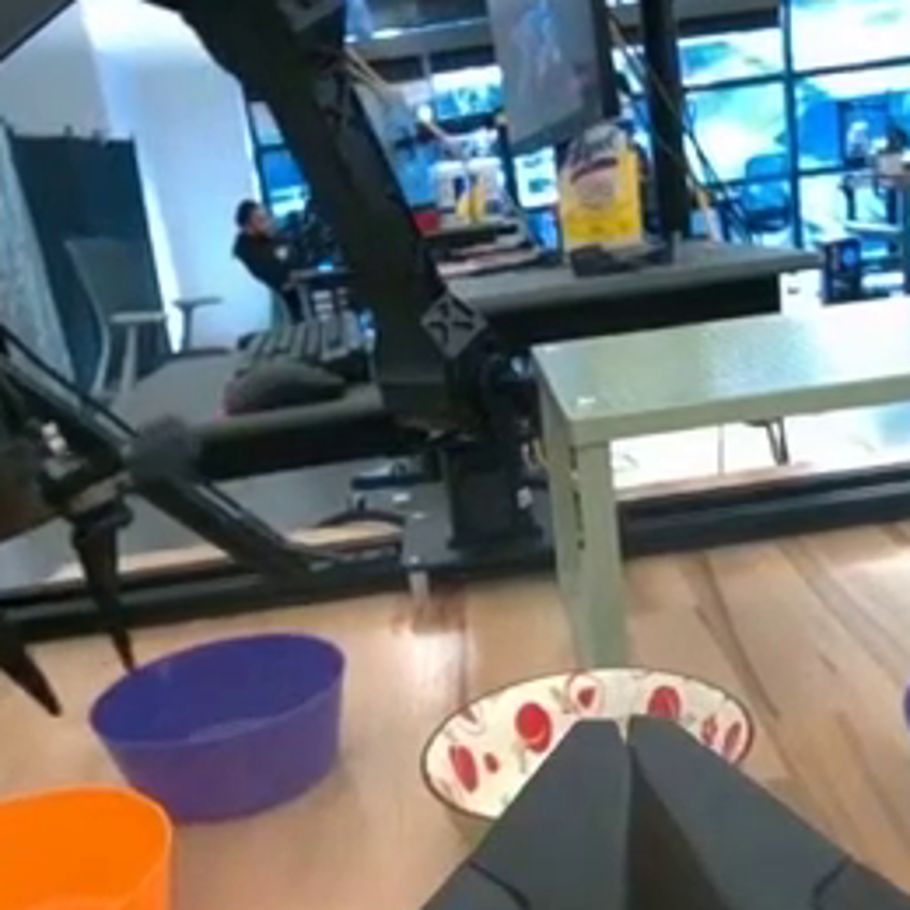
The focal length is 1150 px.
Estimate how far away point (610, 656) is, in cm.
50.5
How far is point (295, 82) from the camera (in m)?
0.611
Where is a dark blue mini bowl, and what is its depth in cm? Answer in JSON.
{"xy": [243, 680], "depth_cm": 56.6}
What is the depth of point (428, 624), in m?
0.690
